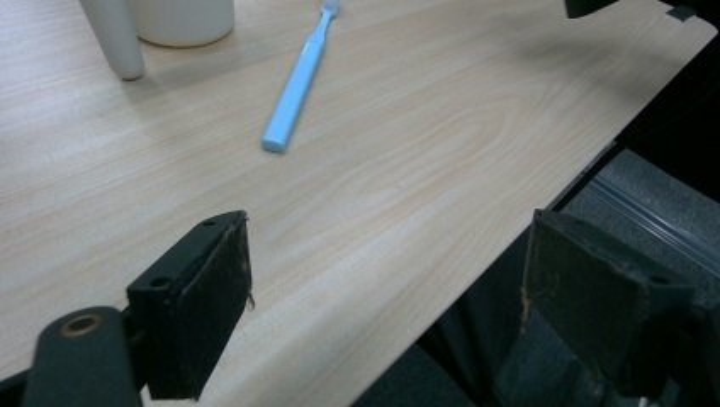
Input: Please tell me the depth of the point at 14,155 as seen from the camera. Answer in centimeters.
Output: 16.5 centimeters.
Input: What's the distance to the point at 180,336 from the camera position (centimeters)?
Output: 6.4 centimeters.
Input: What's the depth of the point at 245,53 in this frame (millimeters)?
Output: 244 millimeters.
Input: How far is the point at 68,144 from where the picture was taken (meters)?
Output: 0.173 meters.
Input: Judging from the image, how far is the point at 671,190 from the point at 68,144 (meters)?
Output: 1.249 meters.
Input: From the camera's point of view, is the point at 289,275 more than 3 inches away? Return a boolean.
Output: True
